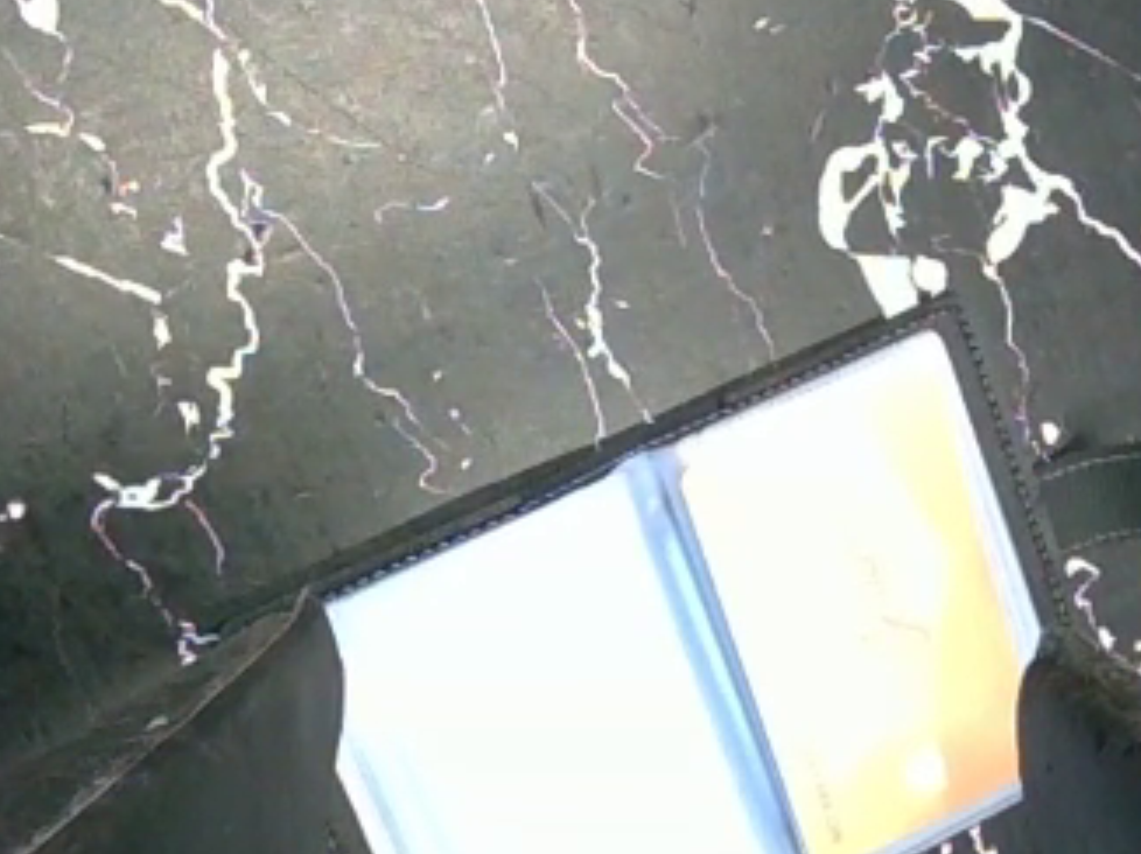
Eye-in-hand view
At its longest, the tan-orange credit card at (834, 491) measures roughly 9.3 centimetres.
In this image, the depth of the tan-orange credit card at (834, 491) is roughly 28.8 centimetres.
